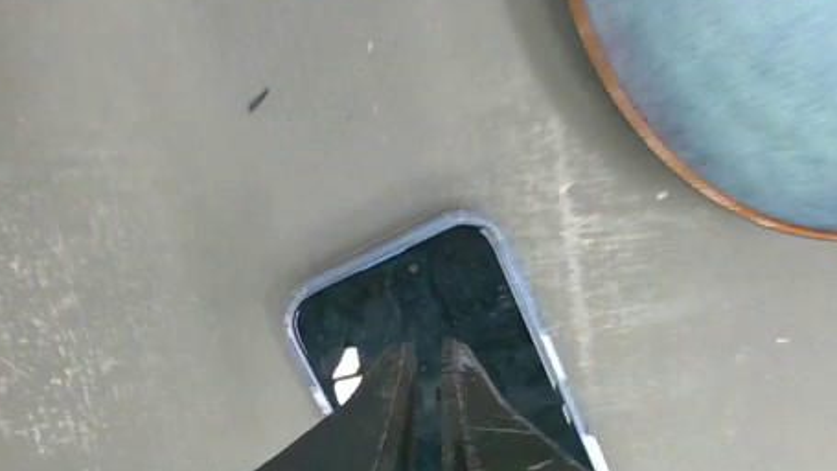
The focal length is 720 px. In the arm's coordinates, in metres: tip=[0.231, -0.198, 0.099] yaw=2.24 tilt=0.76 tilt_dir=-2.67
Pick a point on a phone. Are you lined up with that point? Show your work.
Phone: at (442, 282)
Going straight down, the gripper lands at: (385, 301)
Error right in the picture ≈ 0.017 m
Error up in the picture ≈ 0.006 m
Picture right, in the arm's axes = (cos(yaw), sin(yaw)) = (cos(2.24), sin(2.24)) = (-0.620, 0.784)
Picture up, in the arm's axes = (-sin(yaw), cos(yaw)) = (-0.784, -0.620)
Move = error right × picture right + error up × picture up = 0.017 × (-0.620, 0.784) + 0.006 × (-0.784, -0.620) = (-0.015, 0.010) m
Target = tip + move = (0.231, -0.198) + (-0.015, 0.010) = (0.216, -0.188) m
Distance to move = √((-0.015)² + 0.010²) = 0.018 m
Lined up (within 0.02 m)? 0.018 < 0.02, so yes
